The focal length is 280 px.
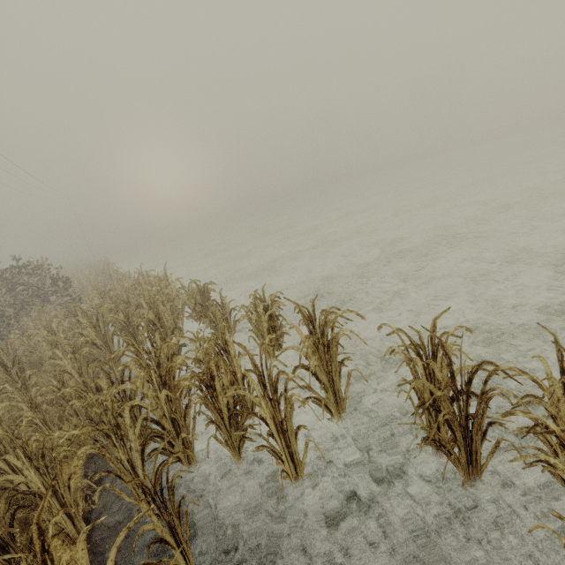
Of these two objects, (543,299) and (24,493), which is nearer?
(24,493)

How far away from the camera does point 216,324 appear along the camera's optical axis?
6.49 meters

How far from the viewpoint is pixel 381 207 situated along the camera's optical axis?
19.7 metres

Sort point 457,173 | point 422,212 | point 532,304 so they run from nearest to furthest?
point 532,304
point 422,212
point 457,173

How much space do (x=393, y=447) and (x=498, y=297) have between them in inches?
165

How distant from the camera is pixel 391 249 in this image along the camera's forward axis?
34.6 feet

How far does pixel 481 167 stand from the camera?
2317 centimetres

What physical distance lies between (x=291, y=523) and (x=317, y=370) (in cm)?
160

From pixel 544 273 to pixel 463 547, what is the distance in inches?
237

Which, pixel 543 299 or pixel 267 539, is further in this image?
pixel 543 299

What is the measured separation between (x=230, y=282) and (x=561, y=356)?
11532mm

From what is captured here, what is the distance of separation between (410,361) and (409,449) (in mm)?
1282

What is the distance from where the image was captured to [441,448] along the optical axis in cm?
281

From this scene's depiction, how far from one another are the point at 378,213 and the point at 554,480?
16.9 meters

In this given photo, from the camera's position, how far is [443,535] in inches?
100

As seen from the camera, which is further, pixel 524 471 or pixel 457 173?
pixel 457 173

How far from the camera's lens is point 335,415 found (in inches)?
145

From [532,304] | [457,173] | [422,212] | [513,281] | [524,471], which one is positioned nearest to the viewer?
[524,471]

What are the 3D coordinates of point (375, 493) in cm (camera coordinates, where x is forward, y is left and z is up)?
(303, -100, -226)

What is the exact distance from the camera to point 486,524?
253cm

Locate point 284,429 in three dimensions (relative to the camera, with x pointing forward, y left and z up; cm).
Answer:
(305, -2, -159)

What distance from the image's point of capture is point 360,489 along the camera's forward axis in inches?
122
